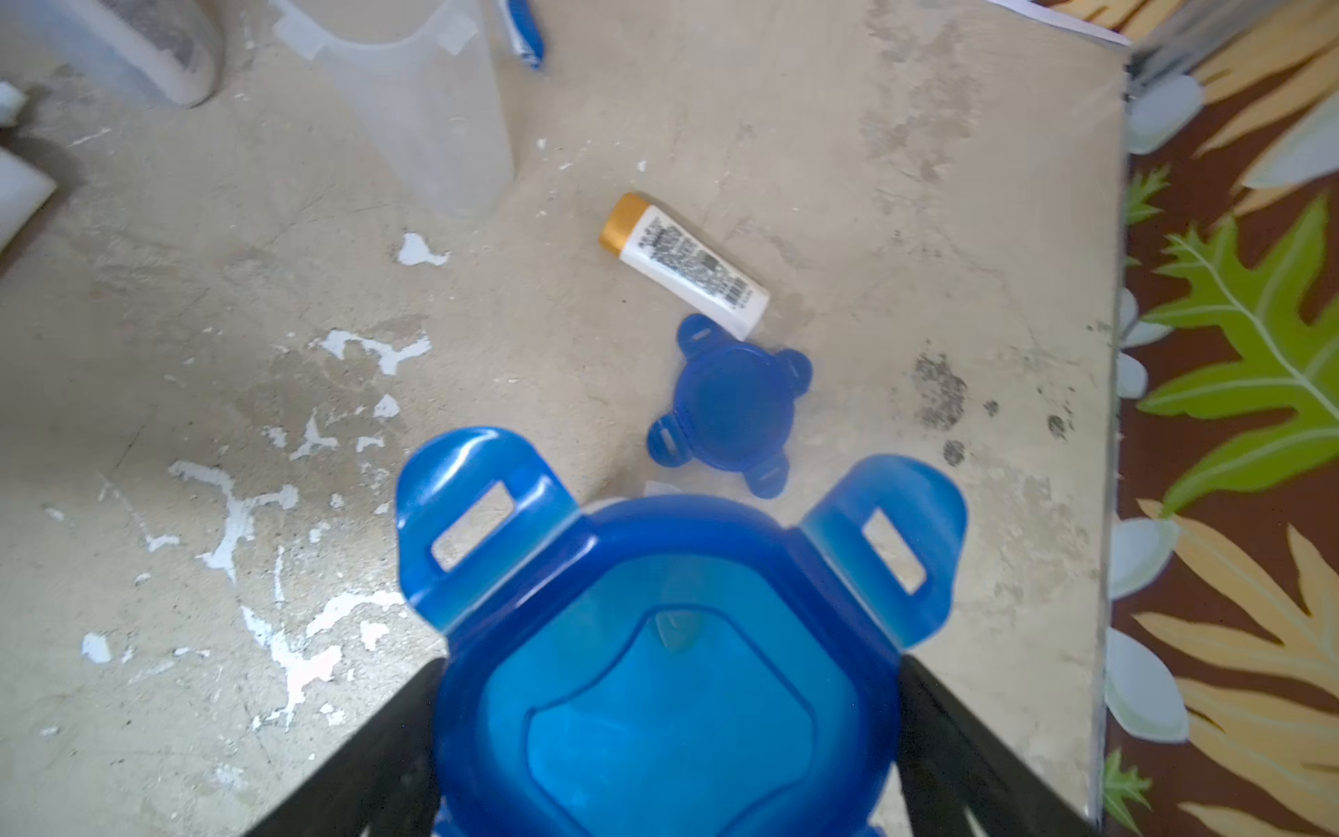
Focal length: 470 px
From this photo, how wide is the small toothpaste tube near (644, 236), in m? A rough figure will do. Digits only.
0.04

Tell me the actual length of the small toothpaste tube near (644, 236). (Unit: m) A rough figure will do. Digits only.
0.12

